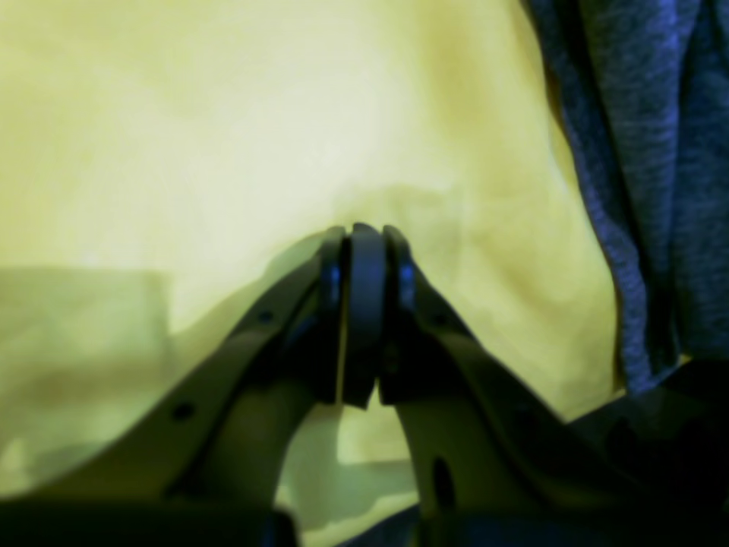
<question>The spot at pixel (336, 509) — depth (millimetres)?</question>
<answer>151 millimetres</answer>
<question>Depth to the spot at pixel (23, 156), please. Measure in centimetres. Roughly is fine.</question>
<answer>10 centimetres</answer>
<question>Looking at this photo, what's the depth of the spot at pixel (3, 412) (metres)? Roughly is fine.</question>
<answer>0.11 metres</answer>
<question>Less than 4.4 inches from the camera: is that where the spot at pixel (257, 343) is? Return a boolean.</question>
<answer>true</answer>
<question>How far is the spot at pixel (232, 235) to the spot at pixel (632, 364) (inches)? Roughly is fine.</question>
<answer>7 inches</answer>
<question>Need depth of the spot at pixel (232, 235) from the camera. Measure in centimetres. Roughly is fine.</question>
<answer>12 centimetres</answer>
